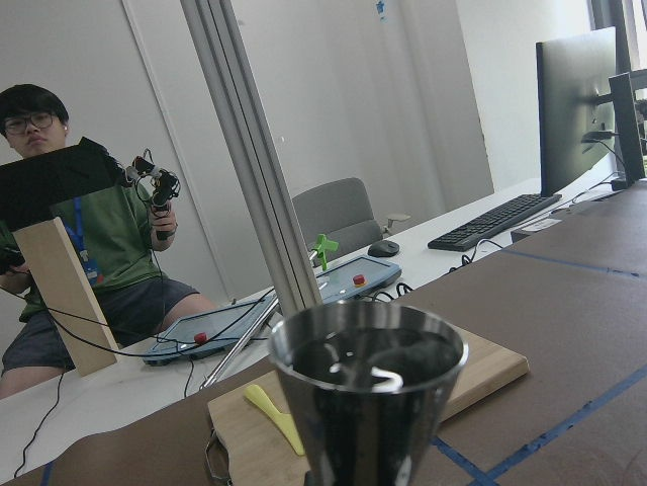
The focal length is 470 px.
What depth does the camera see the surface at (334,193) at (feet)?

Approx. 7.9 feet.

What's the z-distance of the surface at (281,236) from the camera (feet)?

Approx. 2.3 feet.

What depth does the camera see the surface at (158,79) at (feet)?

Approx. 7.8 feet.

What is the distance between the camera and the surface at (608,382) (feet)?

Approx. 1.5 feet.

